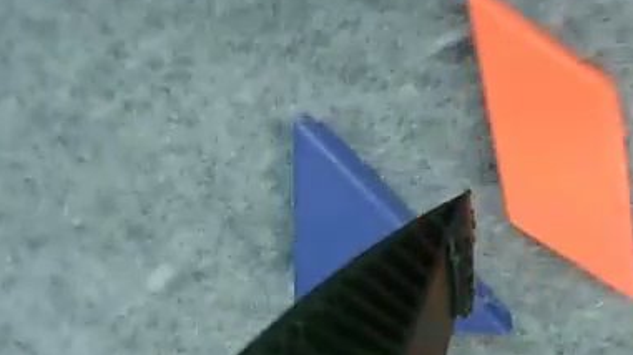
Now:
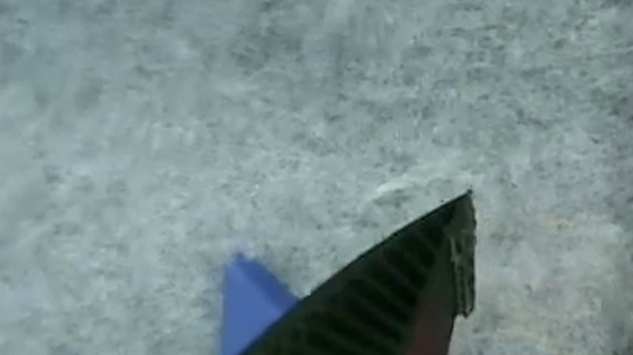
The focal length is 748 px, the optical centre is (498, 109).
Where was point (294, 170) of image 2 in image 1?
[356, 28]
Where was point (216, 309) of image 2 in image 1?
[286, 181]
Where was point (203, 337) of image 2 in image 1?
[274, 211]
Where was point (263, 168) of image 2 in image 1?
[325, 28]
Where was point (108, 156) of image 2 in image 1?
[174, 27]
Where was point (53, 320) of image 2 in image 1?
[129, 199]
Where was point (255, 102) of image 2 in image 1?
out of view
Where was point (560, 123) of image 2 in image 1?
out of view
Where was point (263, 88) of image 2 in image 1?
out of view
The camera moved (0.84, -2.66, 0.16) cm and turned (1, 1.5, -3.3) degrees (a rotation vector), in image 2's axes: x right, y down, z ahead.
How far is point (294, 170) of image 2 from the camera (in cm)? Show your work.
Match in image 1: (356, 28)
Lens distortion: small
Without the rotation = (356, 28) rotated by (-1, -1.5, 3.3) degrees = (340, 32)
Shift in y = 32 - 170 = -138 px
Pixels from centre = 32 - 109 = -77 px
Depth = (focal length · move down - pixels from centre · move ahead) / shift = (748 · (-2.66) - (-77) · 0.16) / (-138) = (-1989.68 - (-12.32)) / (-138) = -1977.36 / (-138) = 14.3 cm
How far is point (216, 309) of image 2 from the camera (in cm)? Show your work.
Match in image 1: (286, 181)
Lens distortion: small
Without the rotation = (286, 181) rotated by (-1, -1.5, 3.3) degrees = (260, 182)
Shift in y = 182 - 309 = -127 px
Pixels from centre = 182 - 109 = 73 px
Depth = (focal length · move down - pixels from centre · move ahead) / shift = (748 · (-2.66) - 73 · 0.16) / (-127) = (-1989.68 - 11.68) / (-127) = -2001.36 / (-127) = 15.8 cm
